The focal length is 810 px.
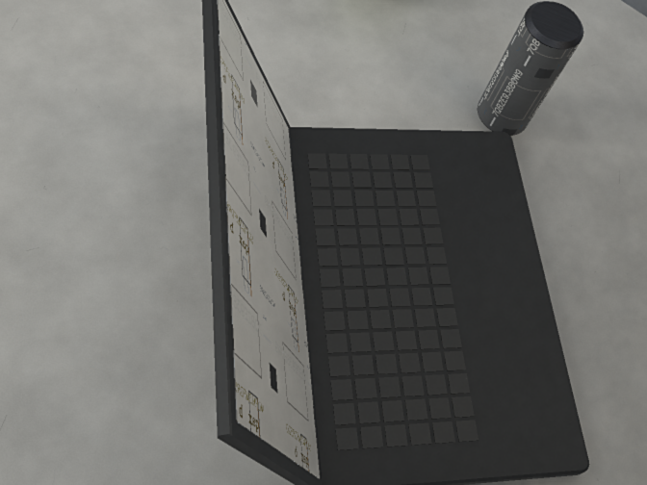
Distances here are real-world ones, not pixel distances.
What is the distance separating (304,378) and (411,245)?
16.4cm

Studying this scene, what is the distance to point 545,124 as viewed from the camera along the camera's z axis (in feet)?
2.62

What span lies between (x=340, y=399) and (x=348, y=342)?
0.05 meters

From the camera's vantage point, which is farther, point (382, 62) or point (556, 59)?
point (382, 62)

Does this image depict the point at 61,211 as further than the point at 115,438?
Yes

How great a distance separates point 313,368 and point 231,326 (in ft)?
0.64

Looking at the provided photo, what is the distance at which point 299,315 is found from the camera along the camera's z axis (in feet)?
2.04

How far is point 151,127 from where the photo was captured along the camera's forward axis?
725 millimetres

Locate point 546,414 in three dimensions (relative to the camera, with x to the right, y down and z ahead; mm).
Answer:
(178, 138, 643)

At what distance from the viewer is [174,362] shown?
0.63 metres

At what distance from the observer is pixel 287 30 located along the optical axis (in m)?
0.80

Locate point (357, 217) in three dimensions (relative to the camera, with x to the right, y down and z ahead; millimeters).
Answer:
(29, -21, 701)

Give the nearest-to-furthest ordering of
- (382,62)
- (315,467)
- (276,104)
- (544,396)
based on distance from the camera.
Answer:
(315,467), (544,396), (276,104), (382,62)

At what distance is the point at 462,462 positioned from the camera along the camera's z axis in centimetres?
61.4

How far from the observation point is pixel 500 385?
0.65 m

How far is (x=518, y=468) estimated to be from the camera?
2.031ft

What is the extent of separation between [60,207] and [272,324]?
0.24 meters
